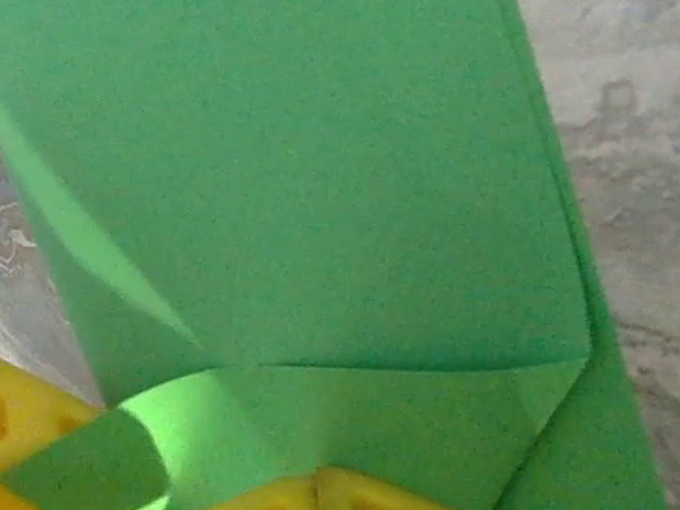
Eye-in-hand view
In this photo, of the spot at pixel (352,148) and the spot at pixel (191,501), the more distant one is the spot at pixel (191,501).
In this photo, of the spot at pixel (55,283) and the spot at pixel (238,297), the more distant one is the spot at pixel (55,283).
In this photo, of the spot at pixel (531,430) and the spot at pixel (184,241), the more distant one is the spot at pixel (184,241).
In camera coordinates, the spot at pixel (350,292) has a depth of 8 cm.
